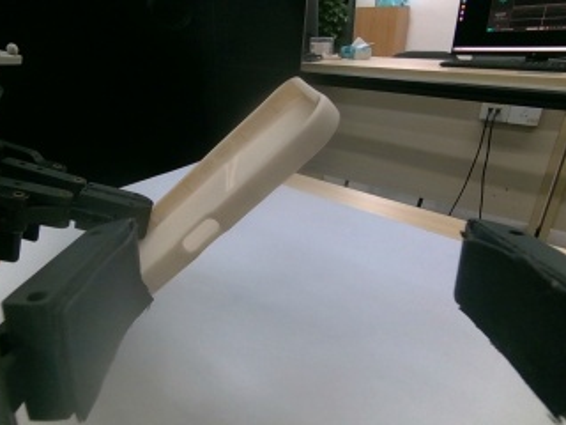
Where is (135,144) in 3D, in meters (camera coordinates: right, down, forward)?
(-0.572, -0.264, 1.455)

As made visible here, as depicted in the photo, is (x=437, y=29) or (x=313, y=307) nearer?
(x=313, y=307)

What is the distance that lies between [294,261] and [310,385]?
0.15 meters

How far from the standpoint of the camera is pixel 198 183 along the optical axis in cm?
21.8

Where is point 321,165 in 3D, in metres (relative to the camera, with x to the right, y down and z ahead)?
(0.178, -0.222, 1.832)

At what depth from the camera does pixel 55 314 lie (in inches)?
2.34

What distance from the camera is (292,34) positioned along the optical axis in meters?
1.30

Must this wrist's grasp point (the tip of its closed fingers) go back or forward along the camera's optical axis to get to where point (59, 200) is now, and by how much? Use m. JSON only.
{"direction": "forward", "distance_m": 0.088}

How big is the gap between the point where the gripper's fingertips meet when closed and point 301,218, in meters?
0.36

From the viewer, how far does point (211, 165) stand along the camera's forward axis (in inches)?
8.61

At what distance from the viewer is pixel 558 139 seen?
1259mm

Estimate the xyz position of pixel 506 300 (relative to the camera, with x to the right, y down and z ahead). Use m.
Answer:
(0.048, 0.019, 0.085)

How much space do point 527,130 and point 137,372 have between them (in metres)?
1.42

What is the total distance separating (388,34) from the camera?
3.52m

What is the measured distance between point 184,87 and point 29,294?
1.64 metres

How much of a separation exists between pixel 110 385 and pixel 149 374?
0.085 ft

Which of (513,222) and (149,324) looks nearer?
(149,324)

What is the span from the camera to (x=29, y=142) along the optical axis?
1.15m

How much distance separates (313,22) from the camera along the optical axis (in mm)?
2102

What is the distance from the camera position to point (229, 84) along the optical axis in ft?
5.01

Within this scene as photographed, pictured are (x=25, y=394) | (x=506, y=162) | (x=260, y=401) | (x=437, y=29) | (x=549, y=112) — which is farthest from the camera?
(x=437, y=29)

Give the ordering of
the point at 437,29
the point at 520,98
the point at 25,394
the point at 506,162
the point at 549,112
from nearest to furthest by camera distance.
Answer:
the point at 25,394, the point at 520,98, the point at 549,112, the point at 506,162, the point at 437,29

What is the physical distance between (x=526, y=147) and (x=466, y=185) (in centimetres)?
22.5

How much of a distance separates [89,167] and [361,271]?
1.24 m

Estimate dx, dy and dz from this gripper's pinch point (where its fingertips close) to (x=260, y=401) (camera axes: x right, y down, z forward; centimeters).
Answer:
(-1.7, 11.4, 13.2)

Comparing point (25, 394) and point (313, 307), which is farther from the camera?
point (313, 307)

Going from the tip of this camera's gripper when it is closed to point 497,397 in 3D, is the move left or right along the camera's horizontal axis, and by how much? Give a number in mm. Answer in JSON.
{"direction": "right", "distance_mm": 133}
